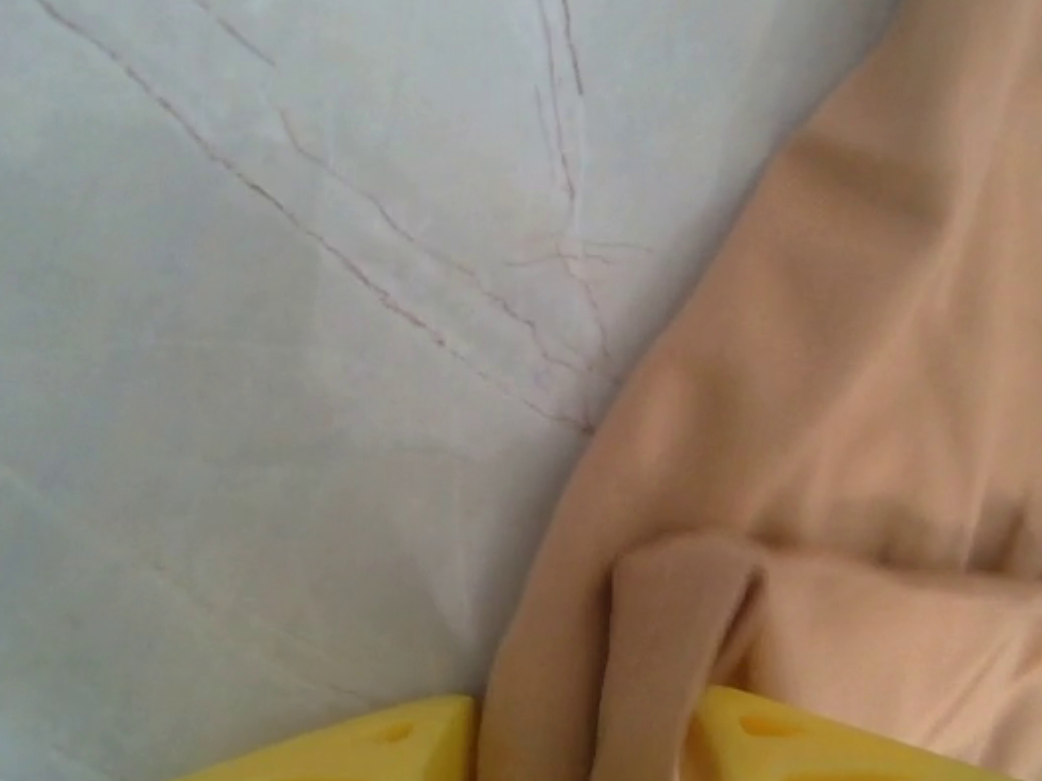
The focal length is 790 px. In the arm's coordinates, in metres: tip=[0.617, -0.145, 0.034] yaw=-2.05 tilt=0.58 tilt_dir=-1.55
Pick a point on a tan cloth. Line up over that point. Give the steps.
Tan cloth: pixel (925, 399)
Where the gripper would land: (572, 726)
Gap right in the image ≈ 0.060 m
Gap up in the image ≈ 0.034 m
Image right, in the arm's axes = (cos(yaw), sin(yaw)) = (cos(-2.05), sin(-2.05)) = (-0.461, -0.887)
Image up, in the arm's axes = (-sin(yaw), cos(yaw)) = (0.887, -0.461)
Move = gap right · image right + gap up · image up = 0.060 · (-0.461, -0.887) + 0.034 · (0.887, -0.461) = (0.002, -0.069) m
Target = tip + move = (0.617, -0.145) + (0.002, -0.069) = (0.619, -0.214) m
Distance to move = √(0.002² + (-0.069)²) = 0.069 m
Lined up before moving (within 0.02 m)? 0.069 ≥ 0.02, so no
